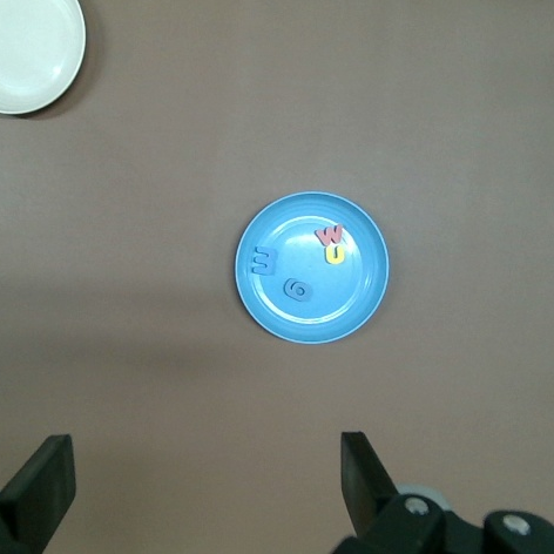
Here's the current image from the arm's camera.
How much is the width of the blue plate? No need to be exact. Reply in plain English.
Side to side, the width of the blue plate is about 20cm.
